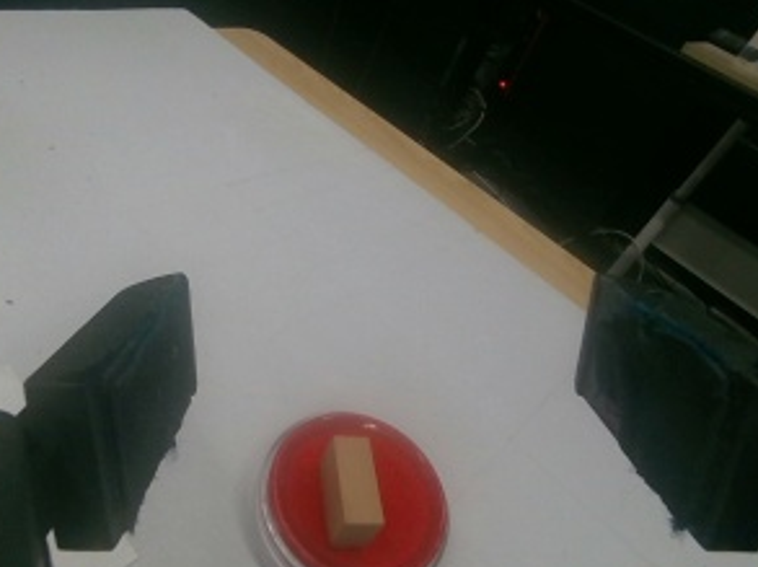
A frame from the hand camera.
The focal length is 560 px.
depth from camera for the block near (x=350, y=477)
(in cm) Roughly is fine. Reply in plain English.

The range from the camera to the block near (x=350, y=477) is 21 centimeters.

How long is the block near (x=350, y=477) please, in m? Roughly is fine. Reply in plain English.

From one end to the other, the block near (x=350, y=477) is roughly 0.04 meters.

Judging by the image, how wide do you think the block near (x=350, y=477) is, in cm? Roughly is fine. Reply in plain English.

Edge to edge, the block near (x=350, y=477) spans 2 centimeters.

